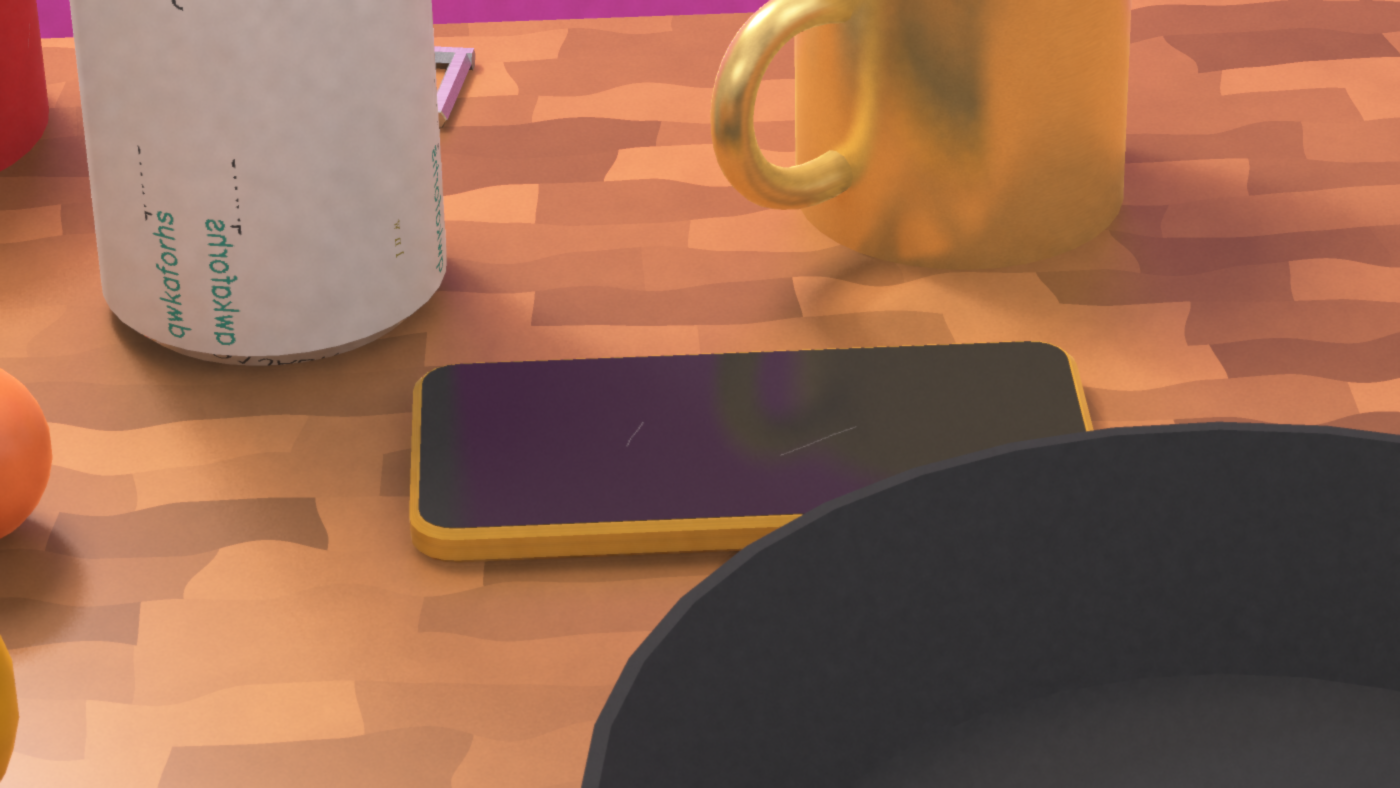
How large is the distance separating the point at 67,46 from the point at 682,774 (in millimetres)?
395

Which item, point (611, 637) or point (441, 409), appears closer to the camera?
point (611, 637)

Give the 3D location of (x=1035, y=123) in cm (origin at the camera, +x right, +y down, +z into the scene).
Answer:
(7.6, -6.2, 89.4)

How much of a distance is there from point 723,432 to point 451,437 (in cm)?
5.8

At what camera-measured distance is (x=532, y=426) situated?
838mm

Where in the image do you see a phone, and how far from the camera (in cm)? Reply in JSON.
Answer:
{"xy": [704, 441], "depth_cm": 83.2}

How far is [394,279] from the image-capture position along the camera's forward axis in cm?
87.6

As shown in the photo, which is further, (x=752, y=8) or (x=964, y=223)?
(x=752, y=8)

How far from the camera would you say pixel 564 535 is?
0.805 meters

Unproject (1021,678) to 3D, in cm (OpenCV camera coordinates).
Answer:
(6.2, 5.5, 75.6)

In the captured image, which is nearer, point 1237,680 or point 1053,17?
point 1237,680

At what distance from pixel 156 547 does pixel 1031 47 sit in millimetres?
228

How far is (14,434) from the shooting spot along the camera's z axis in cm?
79.8

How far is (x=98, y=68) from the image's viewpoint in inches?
33.48

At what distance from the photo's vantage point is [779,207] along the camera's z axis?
2.951 ft

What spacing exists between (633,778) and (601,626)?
109 mm

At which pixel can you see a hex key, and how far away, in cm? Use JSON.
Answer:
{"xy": [452, 76], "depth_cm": 99.0}

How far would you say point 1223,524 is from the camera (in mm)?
762

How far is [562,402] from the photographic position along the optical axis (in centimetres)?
84.6
